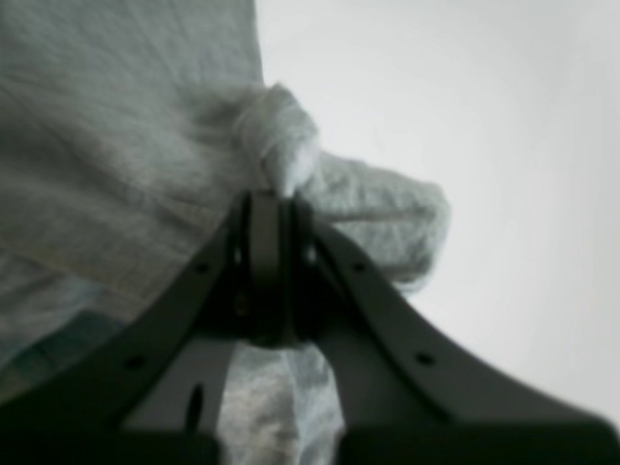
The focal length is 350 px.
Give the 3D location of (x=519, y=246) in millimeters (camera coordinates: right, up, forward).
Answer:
(141, -9, 251)

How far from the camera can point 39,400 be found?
1.86 inches

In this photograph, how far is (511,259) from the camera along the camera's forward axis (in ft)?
0.810

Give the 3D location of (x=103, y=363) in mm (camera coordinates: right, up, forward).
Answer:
(-34, -22, 55)

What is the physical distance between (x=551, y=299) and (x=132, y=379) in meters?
0.273

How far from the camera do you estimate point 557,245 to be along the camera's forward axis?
0.259m

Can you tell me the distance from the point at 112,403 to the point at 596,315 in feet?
1.008

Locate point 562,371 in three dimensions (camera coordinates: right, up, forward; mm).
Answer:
(161, -89, 239)

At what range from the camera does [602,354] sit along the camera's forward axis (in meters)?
0.251

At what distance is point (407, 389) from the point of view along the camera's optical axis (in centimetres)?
5.6

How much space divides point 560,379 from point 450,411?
0.800 ft

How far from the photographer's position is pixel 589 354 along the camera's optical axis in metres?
0.248

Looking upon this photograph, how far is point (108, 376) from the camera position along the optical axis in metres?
0.053

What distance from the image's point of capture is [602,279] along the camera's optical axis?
26.4 centimetres

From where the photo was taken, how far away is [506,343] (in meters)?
0.231
